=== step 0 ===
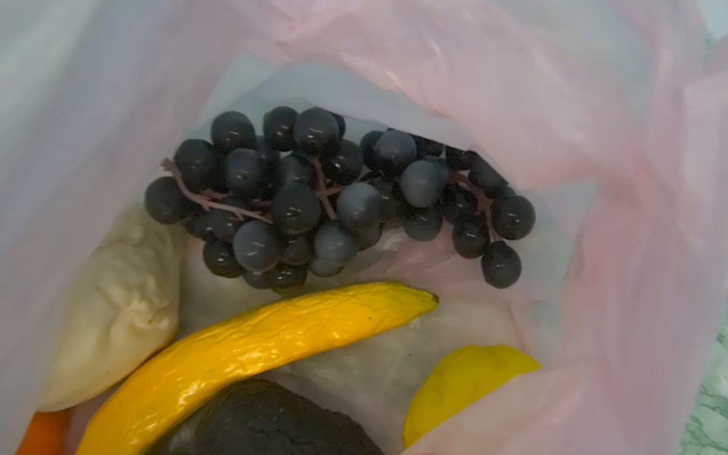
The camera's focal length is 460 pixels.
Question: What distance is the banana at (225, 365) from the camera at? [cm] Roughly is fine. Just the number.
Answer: 20

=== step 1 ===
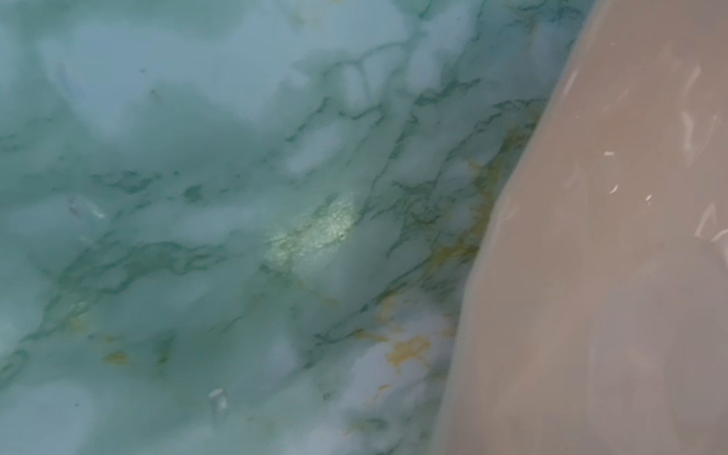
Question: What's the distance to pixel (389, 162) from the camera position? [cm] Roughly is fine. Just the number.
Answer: 13

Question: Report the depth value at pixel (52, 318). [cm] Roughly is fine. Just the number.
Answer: 11

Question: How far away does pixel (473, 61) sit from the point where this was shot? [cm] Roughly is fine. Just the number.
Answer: 13

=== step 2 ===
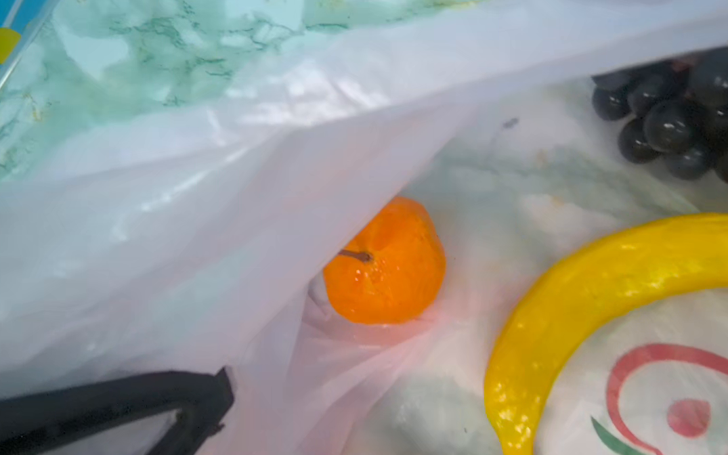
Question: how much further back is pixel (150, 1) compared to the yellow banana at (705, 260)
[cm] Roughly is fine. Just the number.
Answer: 16

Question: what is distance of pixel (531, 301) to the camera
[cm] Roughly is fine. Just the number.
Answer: 17

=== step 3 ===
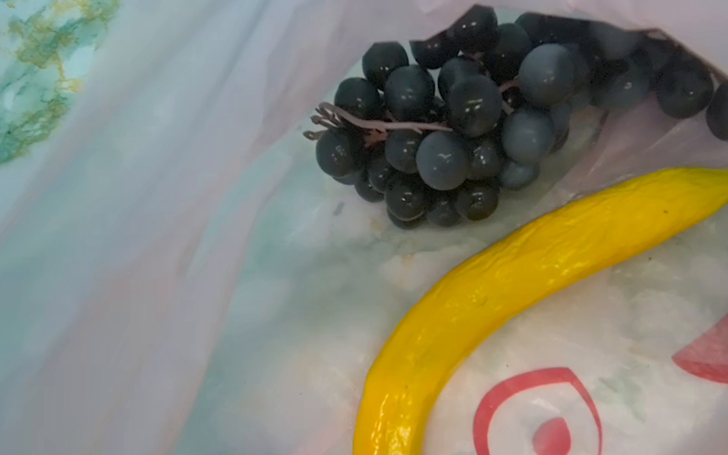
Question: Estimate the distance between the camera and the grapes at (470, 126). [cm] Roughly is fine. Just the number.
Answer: 15

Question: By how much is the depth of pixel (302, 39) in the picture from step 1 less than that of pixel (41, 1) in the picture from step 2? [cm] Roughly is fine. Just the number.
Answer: 29

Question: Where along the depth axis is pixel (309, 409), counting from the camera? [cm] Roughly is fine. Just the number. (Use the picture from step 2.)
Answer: 21

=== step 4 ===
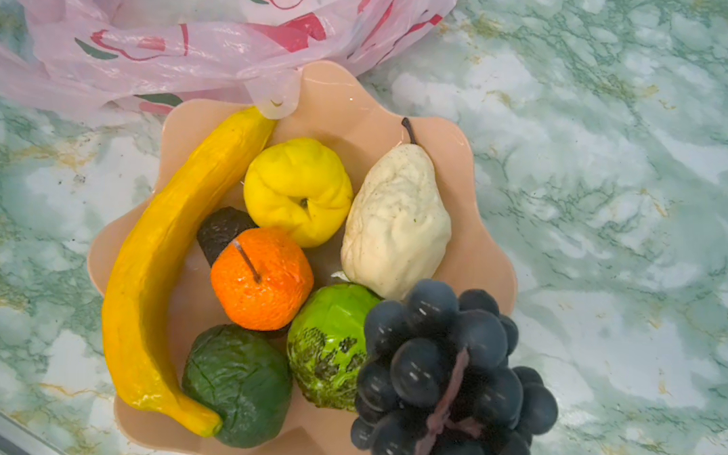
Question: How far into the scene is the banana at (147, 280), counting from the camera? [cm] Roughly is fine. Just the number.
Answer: 27

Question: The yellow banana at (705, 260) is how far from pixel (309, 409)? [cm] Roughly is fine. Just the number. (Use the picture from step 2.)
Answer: 17

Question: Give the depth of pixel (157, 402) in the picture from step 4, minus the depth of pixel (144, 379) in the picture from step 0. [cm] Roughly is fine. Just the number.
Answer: 4

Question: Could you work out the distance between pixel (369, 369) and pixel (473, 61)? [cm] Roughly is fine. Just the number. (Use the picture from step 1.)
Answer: 9

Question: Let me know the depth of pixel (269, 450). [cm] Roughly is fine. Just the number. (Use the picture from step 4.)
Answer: 28

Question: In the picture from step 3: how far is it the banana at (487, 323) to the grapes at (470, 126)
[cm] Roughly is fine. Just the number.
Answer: 7

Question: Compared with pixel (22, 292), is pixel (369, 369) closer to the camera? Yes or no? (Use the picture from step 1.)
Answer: No

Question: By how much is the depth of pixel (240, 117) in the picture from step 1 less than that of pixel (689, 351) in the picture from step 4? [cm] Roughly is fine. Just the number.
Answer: 19

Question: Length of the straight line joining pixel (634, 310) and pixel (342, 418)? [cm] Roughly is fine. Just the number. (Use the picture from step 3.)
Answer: 13

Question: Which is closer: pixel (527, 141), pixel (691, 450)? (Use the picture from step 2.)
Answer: pixel (691, 450)

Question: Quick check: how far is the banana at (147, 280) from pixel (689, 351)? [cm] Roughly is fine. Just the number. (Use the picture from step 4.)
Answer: 36

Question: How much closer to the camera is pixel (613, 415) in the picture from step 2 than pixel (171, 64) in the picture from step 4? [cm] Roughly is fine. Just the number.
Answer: 13

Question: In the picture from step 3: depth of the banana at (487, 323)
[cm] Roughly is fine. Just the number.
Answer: 16

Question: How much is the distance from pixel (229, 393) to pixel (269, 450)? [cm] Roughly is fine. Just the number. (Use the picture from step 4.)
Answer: 5

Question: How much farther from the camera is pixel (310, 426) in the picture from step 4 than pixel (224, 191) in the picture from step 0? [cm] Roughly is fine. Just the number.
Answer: 10

